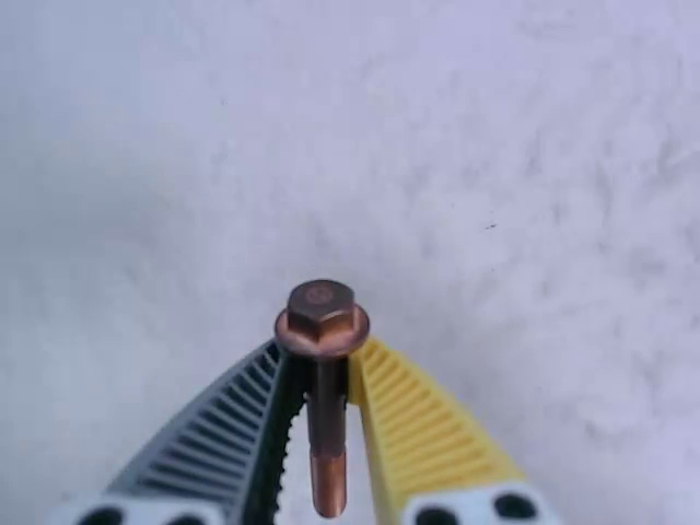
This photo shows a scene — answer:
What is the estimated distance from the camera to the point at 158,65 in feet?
0.654

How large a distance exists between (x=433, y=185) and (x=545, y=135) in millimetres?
49

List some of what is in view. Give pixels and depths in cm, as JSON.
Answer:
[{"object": "copper bolt", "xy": [325, 362], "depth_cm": 11.1}]

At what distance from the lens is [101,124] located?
202mm

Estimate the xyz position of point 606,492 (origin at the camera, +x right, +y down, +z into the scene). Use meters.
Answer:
(0.113, 0.101, 0.219)

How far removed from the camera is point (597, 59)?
199mm

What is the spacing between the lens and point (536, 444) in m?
0.216

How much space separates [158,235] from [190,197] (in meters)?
0.021

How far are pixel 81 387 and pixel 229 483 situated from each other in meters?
0.164

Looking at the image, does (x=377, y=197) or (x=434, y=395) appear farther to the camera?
(x=377, y=197)

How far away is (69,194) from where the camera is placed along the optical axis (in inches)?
8.05

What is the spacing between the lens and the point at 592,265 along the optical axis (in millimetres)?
208

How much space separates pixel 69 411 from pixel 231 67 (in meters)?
0.161

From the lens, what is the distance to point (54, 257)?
0.679 ft

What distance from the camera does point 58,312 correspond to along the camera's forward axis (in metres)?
0.209

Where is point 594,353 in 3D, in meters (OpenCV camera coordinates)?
(0.104, 0.038, 0.212)
